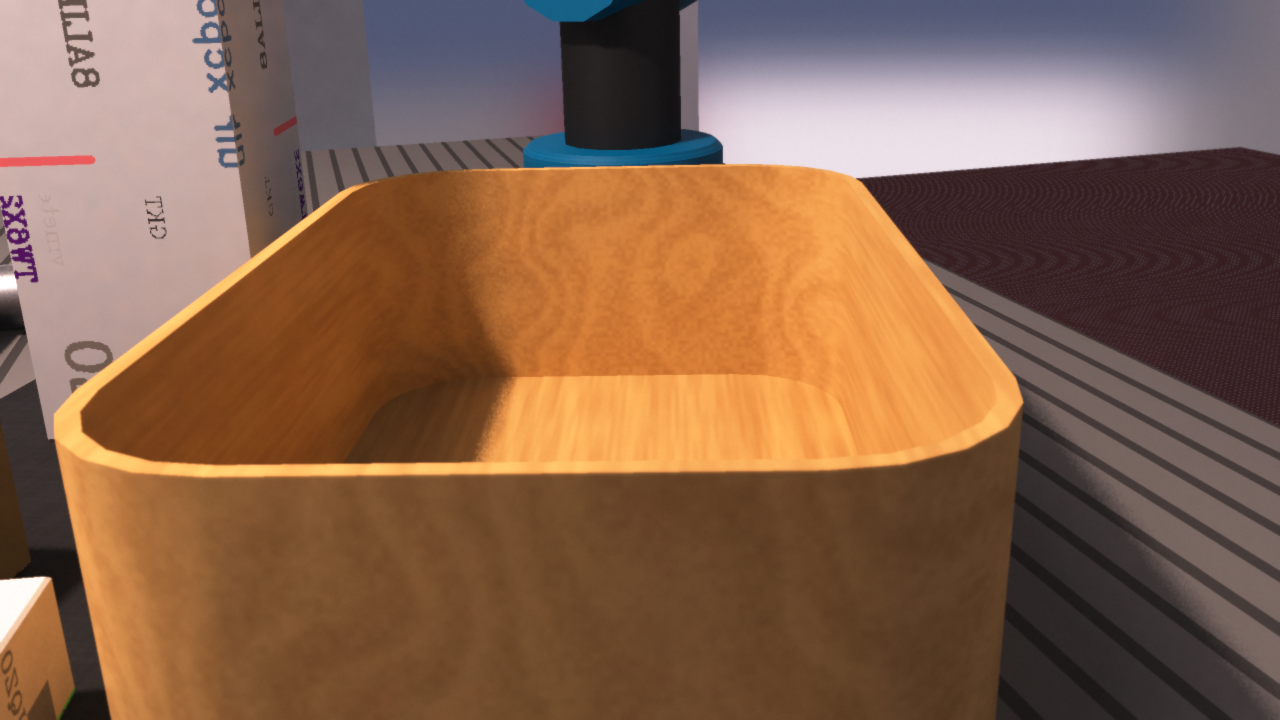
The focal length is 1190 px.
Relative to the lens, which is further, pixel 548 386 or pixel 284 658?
pixel 548 386

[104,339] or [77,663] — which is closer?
[77,663]

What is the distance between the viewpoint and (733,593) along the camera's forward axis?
170 mm

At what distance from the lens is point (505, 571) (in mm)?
170

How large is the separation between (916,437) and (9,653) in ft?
0.603

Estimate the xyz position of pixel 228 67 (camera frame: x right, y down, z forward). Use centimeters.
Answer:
(-11.9, -8.5, 34.3)

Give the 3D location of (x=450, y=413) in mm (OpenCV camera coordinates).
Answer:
(-61, 17, 382)

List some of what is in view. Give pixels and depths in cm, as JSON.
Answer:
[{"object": "bin", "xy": [556, 551], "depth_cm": 16.9}]

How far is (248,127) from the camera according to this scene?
361 millimetres

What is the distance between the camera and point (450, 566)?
0.170 m

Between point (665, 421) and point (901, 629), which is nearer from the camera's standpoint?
point (901, 629)

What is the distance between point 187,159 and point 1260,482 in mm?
318

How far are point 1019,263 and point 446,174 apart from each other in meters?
3.689

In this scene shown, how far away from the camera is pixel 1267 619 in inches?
10.35

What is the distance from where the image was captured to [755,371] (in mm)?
408

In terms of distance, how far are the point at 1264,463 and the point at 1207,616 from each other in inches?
3.75

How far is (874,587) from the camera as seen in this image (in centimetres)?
17.1

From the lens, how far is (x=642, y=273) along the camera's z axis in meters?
0.399
